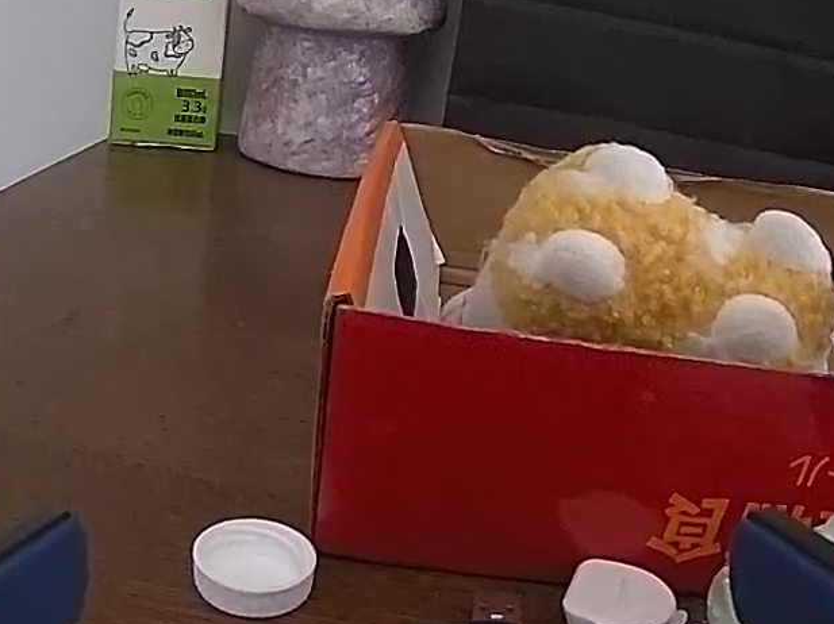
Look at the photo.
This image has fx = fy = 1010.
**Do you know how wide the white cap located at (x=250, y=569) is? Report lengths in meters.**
0.029 meters

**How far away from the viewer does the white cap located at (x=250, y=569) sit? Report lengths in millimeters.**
232 millimeters

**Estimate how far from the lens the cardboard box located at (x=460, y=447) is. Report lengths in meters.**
0.239 meters

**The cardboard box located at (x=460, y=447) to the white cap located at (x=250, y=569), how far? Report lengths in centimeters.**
5.8 centimeters

